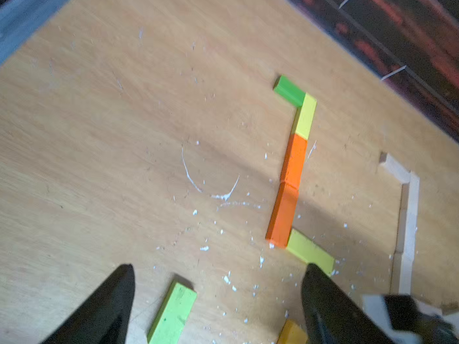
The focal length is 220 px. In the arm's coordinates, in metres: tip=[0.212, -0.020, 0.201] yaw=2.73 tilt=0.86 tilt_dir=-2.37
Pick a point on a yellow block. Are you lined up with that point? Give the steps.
Yellow block: pixel (311, 251)
Going straight down, the gripper lands at: (149, 243)
Error right in the image ≈ 0.243 m
Error up in the image ≈ -0.017 m
Image right, in the arm's axes = (cos(yaw), sin(yaw)) = (cos(2.73), sin(2.73)) = (-0.916, 0.400)
Image up, in the arm's axes = (-sin(yaw), cos(yaw)) = (-0.400, -0.916)
Move = error right × image right + error up × image up = 0.243 × (-0.916, 0.400) + (-0.017) × (-0.400, -0.916) = (-0.216, 0.113) m
Goal = tip + move = (0.212, -0.020) + (-0.216, 0.113) = (-0.004, 0.093) m
Distance to move = √((-0.216)² + 0.113²) = 0.244 m
Lined up (within 0.02 m)? 0.244 ≥ 0.02, so no
